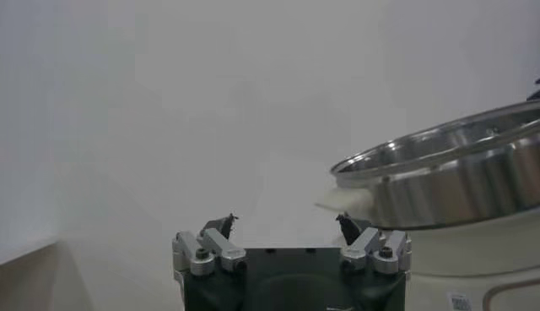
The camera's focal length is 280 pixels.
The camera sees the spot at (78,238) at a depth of 62.3 cm.
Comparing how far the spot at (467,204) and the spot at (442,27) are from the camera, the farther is the spot at (442,27).
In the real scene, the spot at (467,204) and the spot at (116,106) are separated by 64.2 cm, point to point.
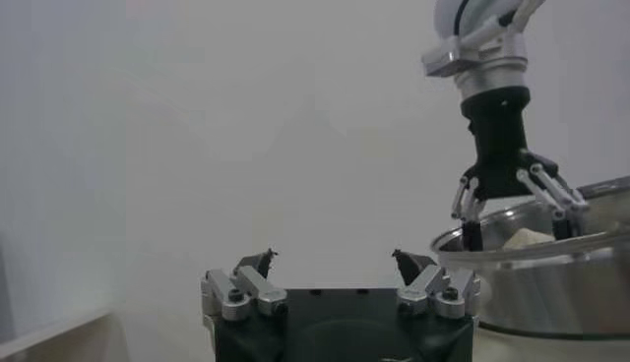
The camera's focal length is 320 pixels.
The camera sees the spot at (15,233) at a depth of 65.8 cm.
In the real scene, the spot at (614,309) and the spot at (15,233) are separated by 93.3 cm, point to point.
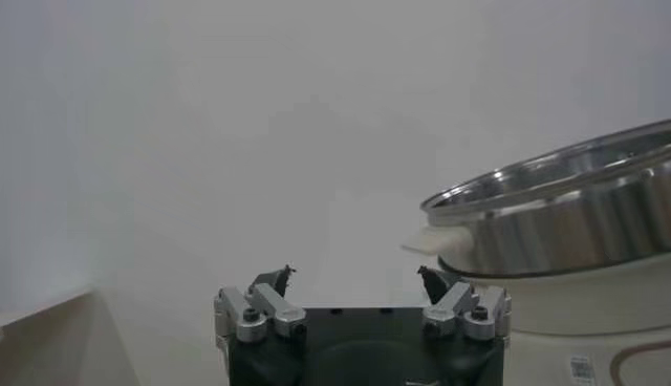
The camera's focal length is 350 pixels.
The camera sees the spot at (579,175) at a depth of 25.5 cm.
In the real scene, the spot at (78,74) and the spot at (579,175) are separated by 75.7 cm, point to point.
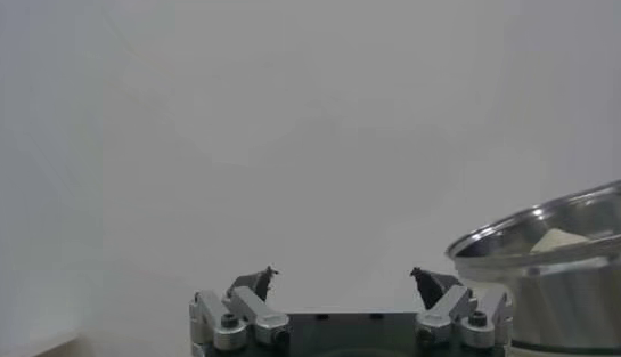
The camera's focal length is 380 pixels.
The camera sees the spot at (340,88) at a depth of 59.9 cm.
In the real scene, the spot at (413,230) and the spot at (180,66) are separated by 46.3 cm, point to point.
